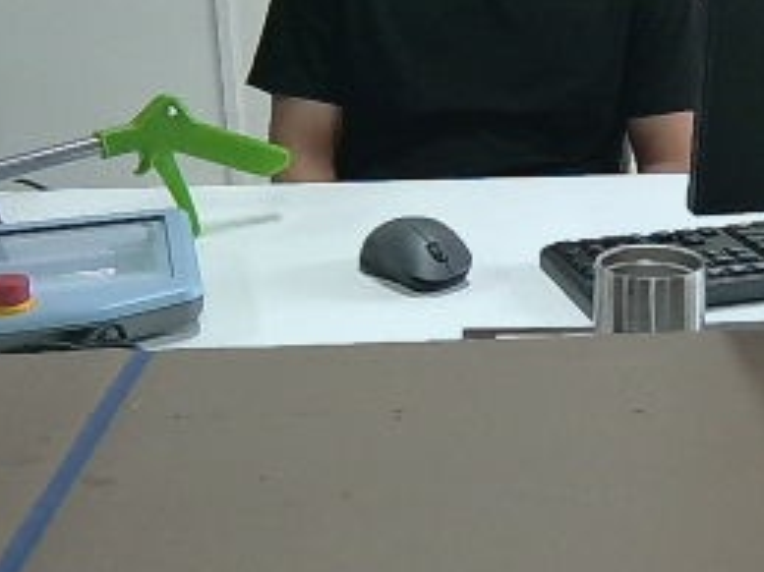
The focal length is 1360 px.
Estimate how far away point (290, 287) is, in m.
1.031
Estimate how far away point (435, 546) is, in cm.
46.6
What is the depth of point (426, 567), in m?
0.453
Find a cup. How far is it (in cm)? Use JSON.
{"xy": [647, 287], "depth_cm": 68.8}
